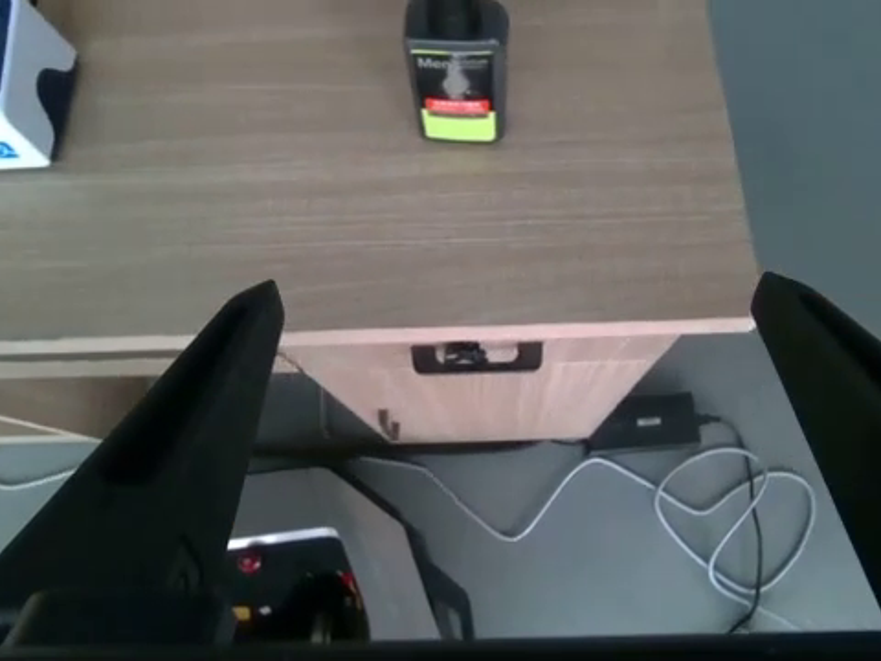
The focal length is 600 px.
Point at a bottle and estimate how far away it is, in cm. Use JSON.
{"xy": [456, 28], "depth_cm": 35.5}
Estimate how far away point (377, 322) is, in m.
0.41
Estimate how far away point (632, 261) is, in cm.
42.4
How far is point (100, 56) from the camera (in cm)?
49.5
